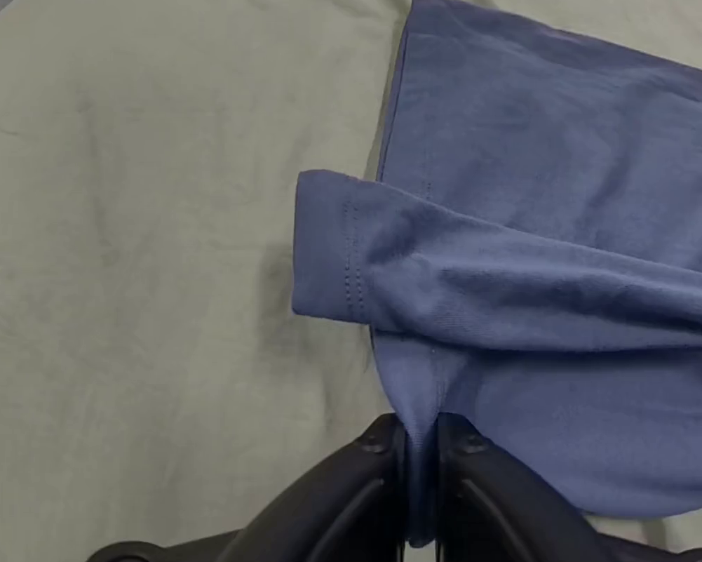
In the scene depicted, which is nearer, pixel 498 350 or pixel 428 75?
pixel 498 350

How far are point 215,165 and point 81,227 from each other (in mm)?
86

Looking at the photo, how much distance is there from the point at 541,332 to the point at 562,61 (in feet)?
0.650

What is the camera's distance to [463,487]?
0.075 meters

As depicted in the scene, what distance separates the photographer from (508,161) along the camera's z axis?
0.178 meters

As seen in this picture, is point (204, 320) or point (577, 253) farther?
point (204, 320)

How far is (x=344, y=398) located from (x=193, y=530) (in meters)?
0.081

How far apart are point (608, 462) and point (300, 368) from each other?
124 mm

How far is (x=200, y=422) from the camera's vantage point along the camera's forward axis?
0.475 feet

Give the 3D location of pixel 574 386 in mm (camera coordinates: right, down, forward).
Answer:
(84, 43, 133)

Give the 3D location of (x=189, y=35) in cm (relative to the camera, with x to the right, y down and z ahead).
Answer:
(-13.5, -18.5, 25.9)

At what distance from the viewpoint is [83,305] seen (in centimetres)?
17.0

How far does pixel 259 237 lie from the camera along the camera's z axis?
175mm

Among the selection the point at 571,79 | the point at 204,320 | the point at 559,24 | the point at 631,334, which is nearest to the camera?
the point at 631,334

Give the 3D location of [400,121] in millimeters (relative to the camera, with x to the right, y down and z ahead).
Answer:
(24, -83, 196)

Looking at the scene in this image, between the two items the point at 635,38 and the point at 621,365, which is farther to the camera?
the point at 635,38

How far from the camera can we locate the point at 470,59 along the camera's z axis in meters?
0.213

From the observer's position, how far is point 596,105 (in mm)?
193

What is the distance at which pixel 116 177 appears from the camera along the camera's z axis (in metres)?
0.201

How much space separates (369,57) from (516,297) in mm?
177

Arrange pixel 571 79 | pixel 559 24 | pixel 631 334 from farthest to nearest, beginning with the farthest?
pixel 559 24, pixel 571 79, pixel 631 334

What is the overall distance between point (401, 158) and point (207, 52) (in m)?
0.176

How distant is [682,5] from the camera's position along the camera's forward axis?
0.860ft
